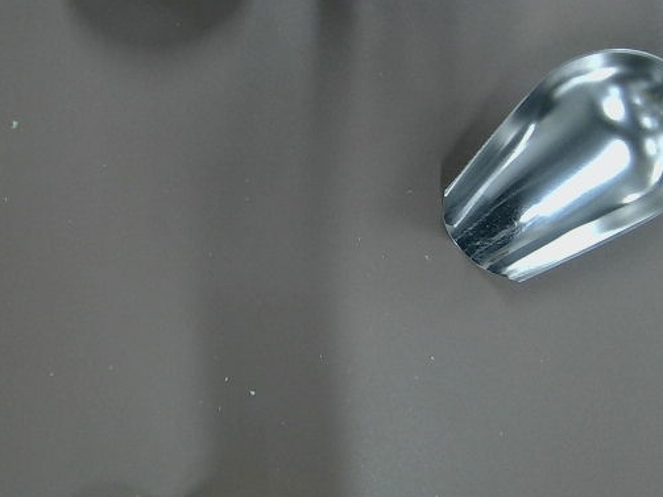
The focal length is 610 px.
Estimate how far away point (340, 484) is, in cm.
39.0
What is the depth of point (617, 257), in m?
0.368
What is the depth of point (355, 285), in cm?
39.1
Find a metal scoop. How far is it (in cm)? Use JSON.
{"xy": [601, 148], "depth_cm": 34.7}
